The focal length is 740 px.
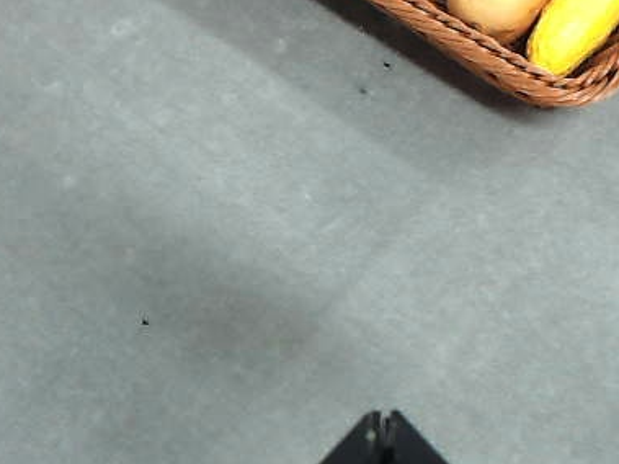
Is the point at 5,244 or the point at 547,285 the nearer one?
the point at 547,285

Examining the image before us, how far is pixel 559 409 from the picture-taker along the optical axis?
37.1cm

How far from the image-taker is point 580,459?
14.13 inches

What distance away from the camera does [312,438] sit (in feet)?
1.25

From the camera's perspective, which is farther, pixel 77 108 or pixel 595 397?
pixel 77 108

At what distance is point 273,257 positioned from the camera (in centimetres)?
42.9

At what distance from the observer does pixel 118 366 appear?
1.353 ft

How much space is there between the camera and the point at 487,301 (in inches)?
15.83

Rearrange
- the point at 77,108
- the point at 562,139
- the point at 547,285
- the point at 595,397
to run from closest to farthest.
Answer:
the point at 595,397, the point at 547,285, the point at 562,139, the point at 77,108

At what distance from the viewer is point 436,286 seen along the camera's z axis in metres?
0.41

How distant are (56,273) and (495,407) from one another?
0.26m

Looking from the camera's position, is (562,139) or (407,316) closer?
(407,316)

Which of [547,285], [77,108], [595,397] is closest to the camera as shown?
[595,397]

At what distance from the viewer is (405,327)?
402 mm

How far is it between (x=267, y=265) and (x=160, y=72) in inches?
6.03

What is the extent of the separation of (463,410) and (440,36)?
0.21 meters

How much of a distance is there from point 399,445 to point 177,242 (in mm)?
343

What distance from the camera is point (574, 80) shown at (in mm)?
385

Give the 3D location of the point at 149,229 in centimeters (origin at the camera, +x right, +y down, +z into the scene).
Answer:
(-9.3, -0.1, 44.7)

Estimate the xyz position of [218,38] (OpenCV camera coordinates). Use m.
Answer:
(-0.058, -0.124, 0.499)

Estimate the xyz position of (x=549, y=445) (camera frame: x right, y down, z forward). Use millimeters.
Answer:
(123, 109, 364)

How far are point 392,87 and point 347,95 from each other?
0.03 metres

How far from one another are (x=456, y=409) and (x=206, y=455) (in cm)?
13.2
